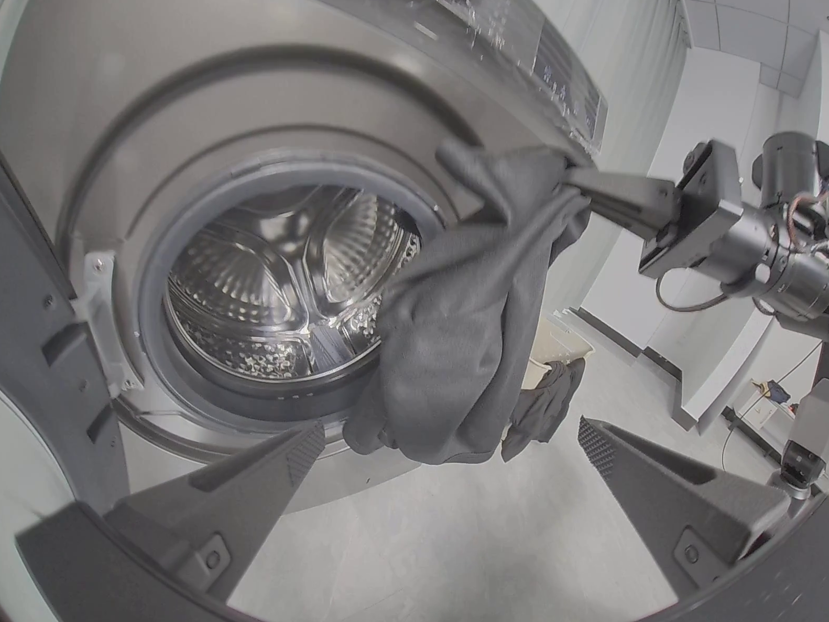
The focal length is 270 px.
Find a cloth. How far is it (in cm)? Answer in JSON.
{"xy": [458, 314], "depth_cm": 14.5}
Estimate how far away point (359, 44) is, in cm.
13.4
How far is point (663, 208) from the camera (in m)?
0.131
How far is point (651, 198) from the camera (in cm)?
13.5
